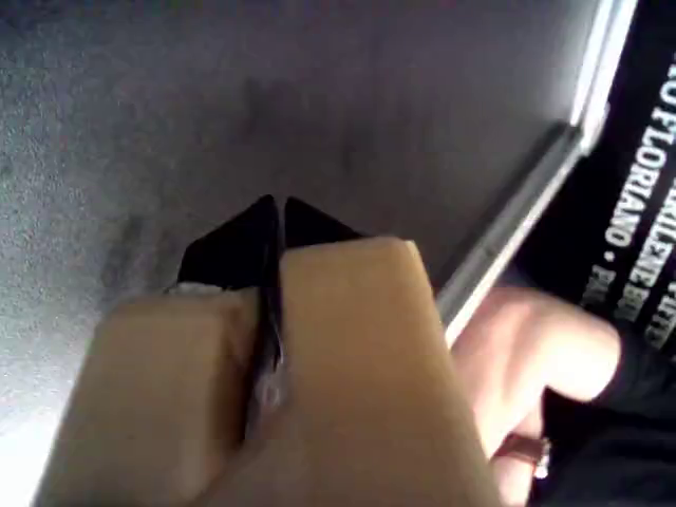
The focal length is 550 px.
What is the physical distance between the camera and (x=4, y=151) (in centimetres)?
17.5
